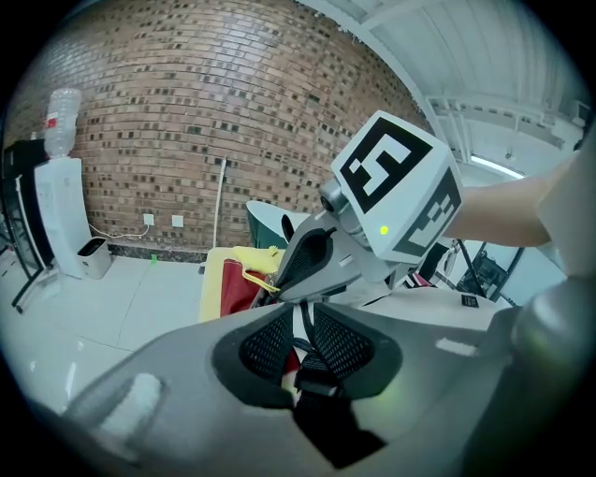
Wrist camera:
[INFO] estimated 3D distance, the spot at pixel column 217, row 263 to the spot at pixel column 324, row 166: 118.1 centimetres
[INFO] the spot at pixel column 344, row 136 depth from viewpoint: 104.5 centimetres
[INFO] nearest to cam (the spot at pixel column 339, row 189|the spot at pixel column 217, row 263): the spot at pixel column 339, row 189
[INFO] the spot at pixel column 331, row 277 depth value: 12.6 centimetres
